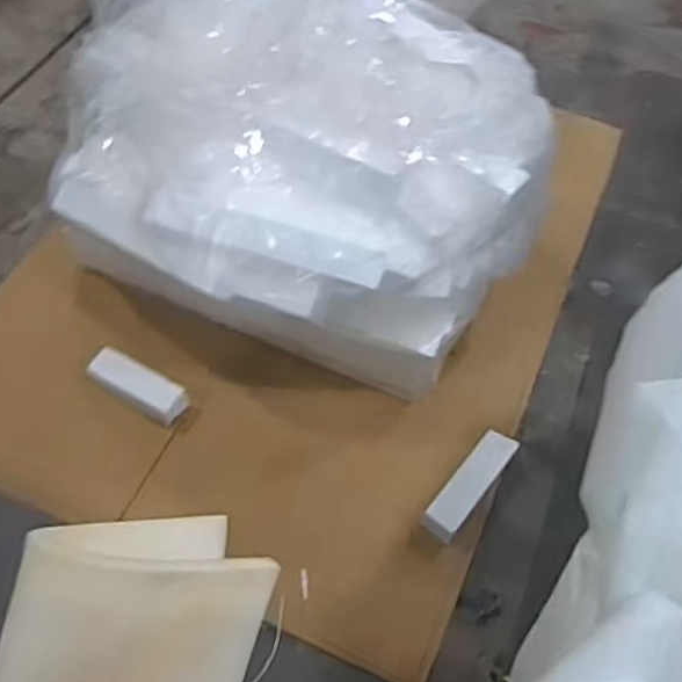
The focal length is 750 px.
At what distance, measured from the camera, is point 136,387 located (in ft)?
5.207

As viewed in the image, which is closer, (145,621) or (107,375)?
(145,621)

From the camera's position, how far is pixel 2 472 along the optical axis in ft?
5.126

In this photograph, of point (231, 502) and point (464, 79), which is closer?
point (464, 79)

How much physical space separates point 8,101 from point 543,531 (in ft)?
6.152

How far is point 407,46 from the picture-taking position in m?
1.466

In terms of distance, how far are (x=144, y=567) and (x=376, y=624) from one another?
38.85 inches

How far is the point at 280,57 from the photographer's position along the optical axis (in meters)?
1.363

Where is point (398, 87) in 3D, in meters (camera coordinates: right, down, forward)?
(0.104, -0.454, 1.341)

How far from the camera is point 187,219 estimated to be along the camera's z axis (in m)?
1.318

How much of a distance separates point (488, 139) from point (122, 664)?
1080 mm

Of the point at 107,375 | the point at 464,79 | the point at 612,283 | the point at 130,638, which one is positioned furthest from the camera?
the point at 612,283

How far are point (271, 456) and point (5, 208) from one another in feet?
3.172

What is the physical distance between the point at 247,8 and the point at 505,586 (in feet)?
4.205

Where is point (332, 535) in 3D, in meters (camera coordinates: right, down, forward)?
(-0.017, 0.420, 1.630)

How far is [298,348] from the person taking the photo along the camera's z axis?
69.00 inches

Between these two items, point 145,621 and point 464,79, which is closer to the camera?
point 145,621

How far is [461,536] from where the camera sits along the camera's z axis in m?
1.464

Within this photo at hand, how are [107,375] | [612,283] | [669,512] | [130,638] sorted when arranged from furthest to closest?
[612,283] → [107,375] → [669,512] → [130,638]

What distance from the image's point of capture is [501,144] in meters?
1.318

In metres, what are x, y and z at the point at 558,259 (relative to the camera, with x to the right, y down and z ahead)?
(0.551, -0.207, 1.891)

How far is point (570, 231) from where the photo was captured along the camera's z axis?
1981mm

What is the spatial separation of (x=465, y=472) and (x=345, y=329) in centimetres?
43.6
